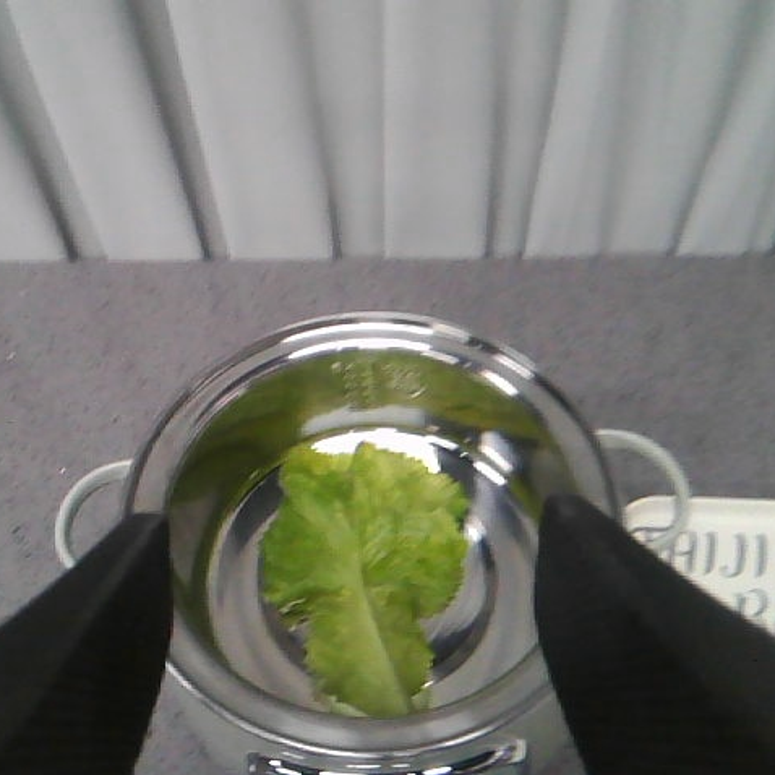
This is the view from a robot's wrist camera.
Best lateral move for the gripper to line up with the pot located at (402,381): right.
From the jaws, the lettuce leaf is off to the right as seen in the photo.
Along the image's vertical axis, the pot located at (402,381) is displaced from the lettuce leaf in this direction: up.
